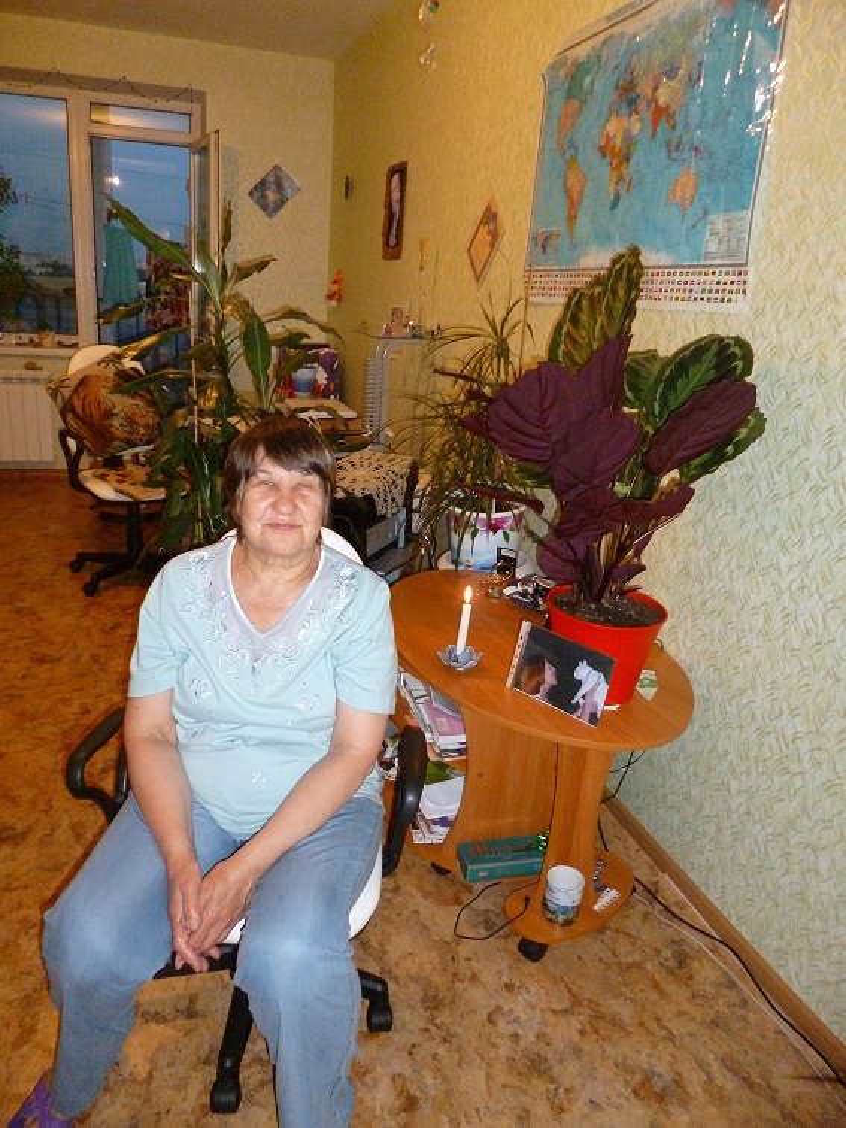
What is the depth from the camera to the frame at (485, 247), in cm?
286.2
